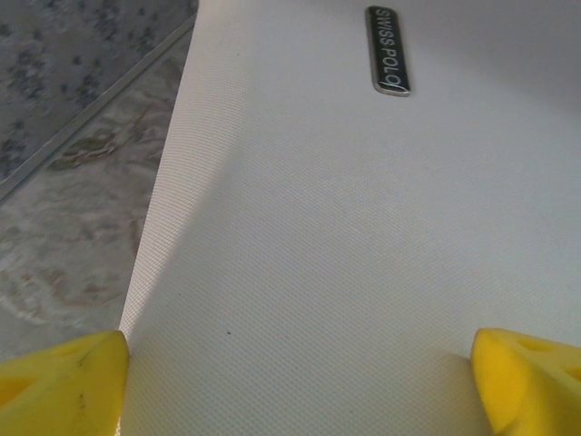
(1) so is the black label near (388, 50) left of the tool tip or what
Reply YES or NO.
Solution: NO
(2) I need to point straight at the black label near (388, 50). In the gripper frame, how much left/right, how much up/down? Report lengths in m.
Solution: right 0.036, up 0.071
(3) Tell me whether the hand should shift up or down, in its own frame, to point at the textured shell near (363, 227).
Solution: up
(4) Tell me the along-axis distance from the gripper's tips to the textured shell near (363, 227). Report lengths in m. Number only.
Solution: 0.029
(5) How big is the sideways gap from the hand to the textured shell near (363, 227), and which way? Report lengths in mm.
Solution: right 19
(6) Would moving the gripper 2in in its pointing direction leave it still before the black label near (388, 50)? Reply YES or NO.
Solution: YES
